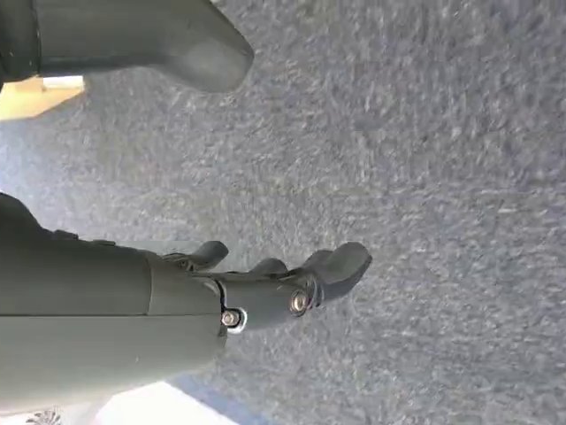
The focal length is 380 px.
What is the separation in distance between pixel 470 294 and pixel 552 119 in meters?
0.259

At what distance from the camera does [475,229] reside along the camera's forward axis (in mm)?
548

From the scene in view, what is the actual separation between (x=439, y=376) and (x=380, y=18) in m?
0.569

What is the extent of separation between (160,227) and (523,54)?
0.891 metres

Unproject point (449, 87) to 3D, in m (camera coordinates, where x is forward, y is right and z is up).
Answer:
(0.517, 0.220, 0.166)

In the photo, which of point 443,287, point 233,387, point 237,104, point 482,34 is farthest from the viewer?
point 233,387

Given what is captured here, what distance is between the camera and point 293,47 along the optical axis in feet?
2.106

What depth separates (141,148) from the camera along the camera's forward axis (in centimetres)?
100.3

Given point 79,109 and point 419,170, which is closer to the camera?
point 419,170

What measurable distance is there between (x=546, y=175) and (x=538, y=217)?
54mm

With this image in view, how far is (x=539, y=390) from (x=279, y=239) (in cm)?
47.7

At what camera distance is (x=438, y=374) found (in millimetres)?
645

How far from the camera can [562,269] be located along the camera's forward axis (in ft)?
1.635

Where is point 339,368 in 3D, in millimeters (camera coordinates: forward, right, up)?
(772, 112, -314)

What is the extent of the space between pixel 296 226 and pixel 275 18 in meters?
0.370

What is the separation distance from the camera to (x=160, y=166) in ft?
3.194

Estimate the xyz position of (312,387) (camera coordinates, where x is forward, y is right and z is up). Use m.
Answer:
(0.833, 0.063, -0.381)

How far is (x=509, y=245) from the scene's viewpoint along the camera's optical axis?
1.730 ft

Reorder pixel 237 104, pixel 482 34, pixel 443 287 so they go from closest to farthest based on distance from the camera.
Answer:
pixel 482 34
pixel 443 287
pixel 237 104

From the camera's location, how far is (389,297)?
66.2 cm

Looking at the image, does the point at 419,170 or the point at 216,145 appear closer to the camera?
the point at 419,170

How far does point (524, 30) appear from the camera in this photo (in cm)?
45.2
